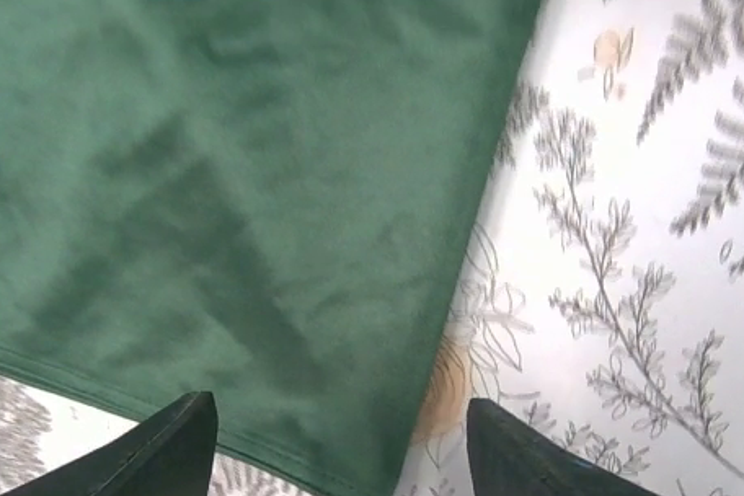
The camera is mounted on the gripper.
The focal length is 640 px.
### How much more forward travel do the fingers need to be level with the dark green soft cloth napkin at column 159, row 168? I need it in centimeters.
It's 10 centimeters.

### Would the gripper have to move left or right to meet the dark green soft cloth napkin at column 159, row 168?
Left, judging by the image.

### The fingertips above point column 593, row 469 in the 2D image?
Yes.

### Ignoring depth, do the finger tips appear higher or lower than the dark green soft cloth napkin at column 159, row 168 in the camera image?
In the camera image, the finger tips appear lower than the dark green soft cloth napkin at column 159, row 168.

